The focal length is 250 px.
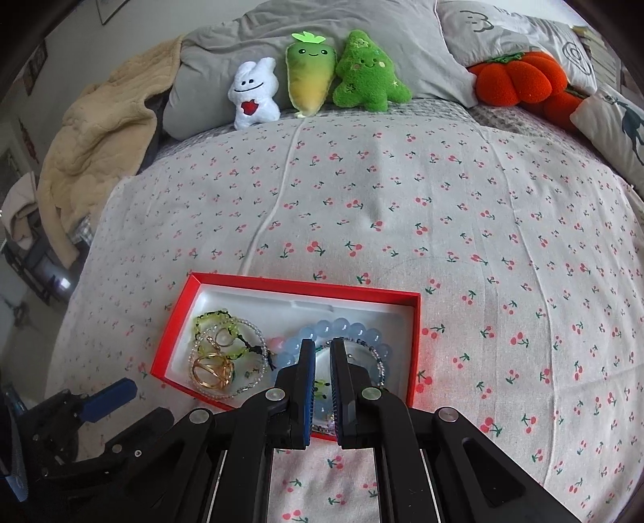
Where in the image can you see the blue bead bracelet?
(342,327)

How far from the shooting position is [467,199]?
244 mm

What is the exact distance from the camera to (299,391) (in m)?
0.076

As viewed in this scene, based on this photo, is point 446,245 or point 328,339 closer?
point 328,339

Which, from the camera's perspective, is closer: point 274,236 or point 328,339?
point 328,339

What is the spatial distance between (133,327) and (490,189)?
1.536 feet

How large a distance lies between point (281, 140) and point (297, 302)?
0.286 metres

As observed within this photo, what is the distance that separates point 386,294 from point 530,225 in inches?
9.03

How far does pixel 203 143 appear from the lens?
38.7cm

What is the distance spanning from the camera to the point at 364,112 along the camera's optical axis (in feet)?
1.362

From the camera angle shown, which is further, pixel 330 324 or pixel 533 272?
pixel 533 272

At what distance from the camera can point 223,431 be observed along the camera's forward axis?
60 mm

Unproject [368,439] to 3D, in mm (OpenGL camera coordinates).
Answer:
(13, -45, -61)

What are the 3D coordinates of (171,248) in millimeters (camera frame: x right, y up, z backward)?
(-206, 48, -289)

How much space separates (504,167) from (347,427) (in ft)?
1.174

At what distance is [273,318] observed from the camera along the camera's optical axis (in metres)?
0.174

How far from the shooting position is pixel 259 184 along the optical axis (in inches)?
12.48

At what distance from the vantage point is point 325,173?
0.964 feet
